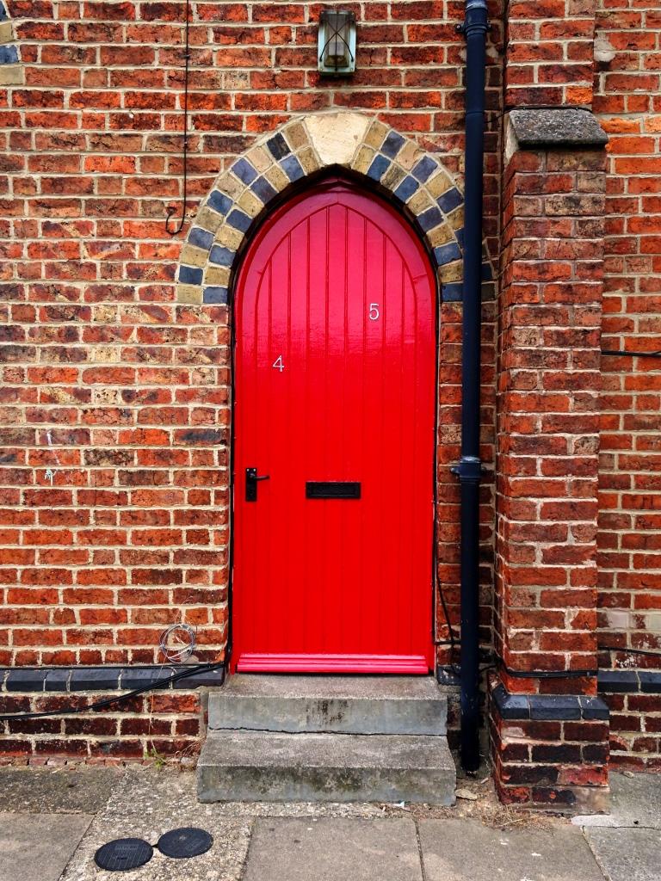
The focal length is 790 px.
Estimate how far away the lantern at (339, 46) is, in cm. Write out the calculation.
Endpoints: (338, 10), (336, 75)
True size ~ 26.7 cm
Size in pixels = sqrt((338 - 336)**2 + (75 - 10)**2) = 65 px
Distance from the camera = focal length * true size / size in pixels = 790 * 26.7 / 65 = 324.5 cm
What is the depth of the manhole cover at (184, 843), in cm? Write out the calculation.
Endpoints: (157, 843), (213, 843)
True size ~ 20.5 cm
Size in pixels = 213 - 157 = 56 px
Distance from the camera = focal length * true size / size in pixels = 790 * 20.5 / 56 = 289.2 cm
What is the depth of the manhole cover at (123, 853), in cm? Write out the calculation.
Endpoints: (94, 855), (153, 853)
True size ~ 21.0 cm
Size in pixels = sqrt((153 - 94)**2 + (855 - 853)**2) = 59 px
Distance from the camera = focal length * true size / size in pixels = 790 * 21.0 / 59 = 281.2 cm
